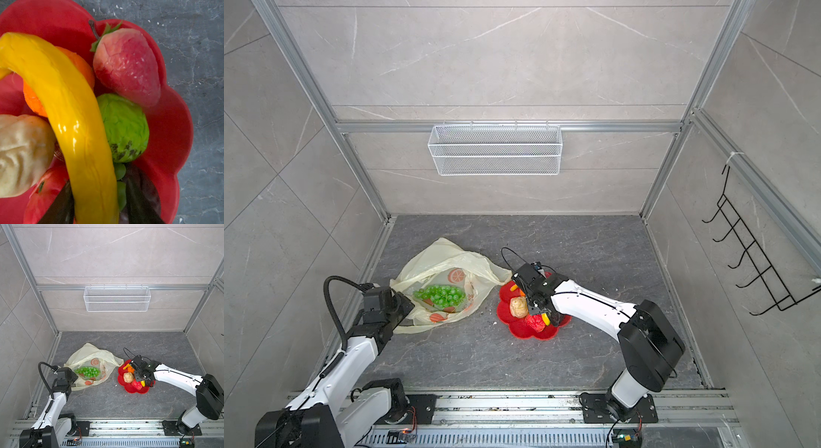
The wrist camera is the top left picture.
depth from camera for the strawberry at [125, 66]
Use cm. Depth: 9.6 cm.
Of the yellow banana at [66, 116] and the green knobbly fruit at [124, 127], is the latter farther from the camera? Yes
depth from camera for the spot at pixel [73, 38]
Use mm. Somewhere near 126 mm.
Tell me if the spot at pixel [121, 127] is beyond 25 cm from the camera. No
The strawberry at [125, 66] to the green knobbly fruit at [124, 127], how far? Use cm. I'd say 4.6 cm.
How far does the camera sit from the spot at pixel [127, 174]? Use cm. It's roughly 12.3 cm from the lens.
